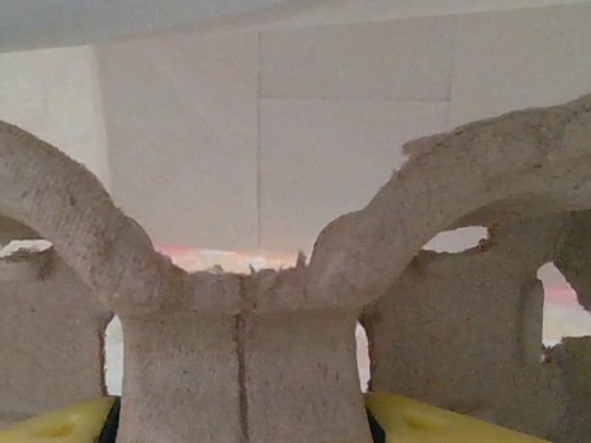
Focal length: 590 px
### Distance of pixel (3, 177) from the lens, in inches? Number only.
2.7

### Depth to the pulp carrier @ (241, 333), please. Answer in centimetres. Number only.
7.4

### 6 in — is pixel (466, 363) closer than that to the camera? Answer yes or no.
yes

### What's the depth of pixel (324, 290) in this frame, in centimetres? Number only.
7.4

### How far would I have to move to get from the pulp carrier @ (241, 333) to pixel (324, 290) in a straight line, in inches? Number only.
0.5

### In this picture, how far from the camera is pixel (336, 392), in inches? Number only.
2.9

